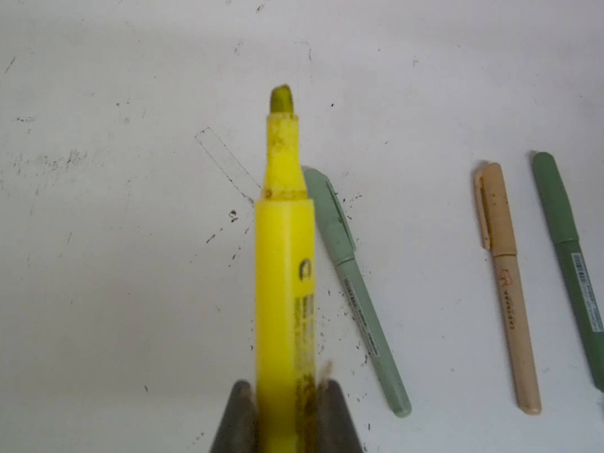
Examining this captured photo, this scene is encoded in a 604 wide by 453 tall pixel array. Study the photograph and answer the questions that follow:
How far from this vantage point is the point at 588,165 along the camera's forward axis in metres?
0.268

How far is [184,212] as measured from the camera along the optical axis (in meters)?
0.226

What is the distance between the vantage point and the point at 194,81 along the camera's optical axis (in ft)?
0.828

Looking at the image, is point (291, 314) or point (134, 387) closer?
point (291, 314)

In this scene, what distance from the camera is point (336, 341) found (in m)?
0.217

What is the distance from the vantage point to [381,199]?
0.243m

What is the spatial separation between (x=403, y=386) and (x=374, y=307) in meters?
0.040

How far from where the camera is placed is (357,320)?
0.706ft

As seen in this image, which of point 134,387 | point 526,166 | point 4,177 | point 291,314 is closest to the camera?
point 291,314

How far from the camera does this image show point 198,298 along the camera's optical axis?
214mm

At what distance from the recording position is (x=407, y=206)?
24.4 centimetres

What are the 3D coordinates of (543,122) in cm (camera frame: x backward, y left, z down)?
(-27.4, -17.5, -7.2)

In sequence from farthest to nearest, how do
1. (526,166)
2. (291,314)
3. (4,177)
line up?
(526,166) → (4,177) → (291,314)

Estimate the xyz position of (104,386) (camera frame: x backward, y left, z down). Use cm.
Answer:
(-19.7, 10.3, 7.7)

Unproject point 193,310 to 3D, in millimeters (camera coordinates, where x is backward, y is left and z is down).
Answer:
(-212, 62, 43)

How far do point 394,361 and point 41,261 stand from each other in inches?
8.03

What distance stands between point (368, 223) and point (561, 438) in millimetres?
146

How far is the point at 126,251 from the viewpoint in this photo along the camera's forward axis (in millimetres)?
216

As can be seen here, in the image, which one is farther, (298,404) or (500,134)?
(500,134)

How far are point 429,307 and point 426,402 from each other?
4.7 centimetres

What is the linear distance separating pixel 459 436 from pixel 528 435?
0.039 metres

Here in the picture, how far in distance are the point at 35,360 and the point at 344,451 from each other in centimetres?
19.8

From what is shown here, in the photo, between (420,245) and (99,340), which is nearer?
(99,340)
